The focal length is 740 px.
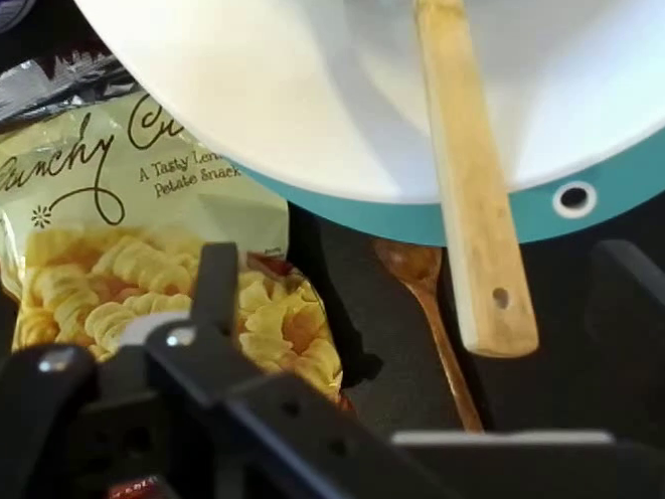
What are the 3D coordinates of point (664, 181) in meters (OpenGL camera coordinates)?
(0.119, 0.025, -0.275)

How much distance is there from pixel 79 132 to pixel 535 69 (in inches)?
9.36

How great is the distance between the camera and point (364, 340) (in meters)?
0.487

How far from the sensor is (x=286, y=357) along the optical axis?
1.533 feet

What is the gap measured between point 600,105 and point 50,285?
0.972 ft

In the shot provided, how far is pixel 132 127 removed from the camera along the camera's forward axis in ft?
1.299

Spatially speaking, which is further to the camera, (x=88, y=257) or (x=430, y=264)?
(x=430, y=264)

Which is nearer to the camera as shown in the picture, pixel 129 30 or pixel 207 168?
pixel 129 30

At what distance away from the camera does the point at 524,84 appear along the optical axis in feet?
1.025

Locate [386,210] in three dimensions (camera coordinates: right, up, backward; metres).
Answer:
(0.021, 0.016, -0.297)

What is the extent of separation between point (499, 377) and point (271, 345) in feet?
0.480

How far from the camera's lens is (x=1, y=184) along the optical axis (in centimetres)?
41.9

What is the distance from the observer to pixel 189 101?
0.285m

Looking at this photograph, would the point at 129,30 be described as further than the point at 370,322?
No

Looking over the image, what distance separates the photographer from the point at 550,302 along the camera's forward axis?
0.458m

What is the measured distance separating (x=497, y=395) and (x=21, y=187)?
1.047ft

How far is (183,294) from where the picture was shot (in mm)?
431

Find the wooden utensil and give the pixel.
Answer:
(455, 89)
